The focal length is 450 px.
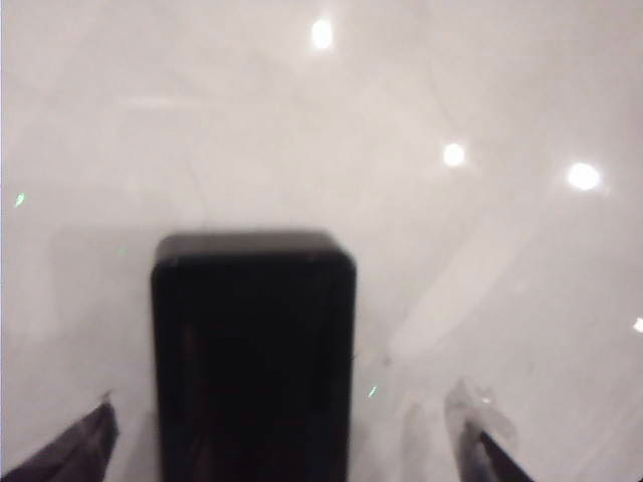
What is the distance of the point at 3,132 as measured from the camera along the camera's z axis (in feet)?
0.482

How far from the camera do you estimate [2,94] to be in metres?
0.144

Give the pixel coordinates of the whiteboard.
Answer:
(422, 122)

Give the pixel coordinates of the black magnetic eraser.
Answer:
[253,356]
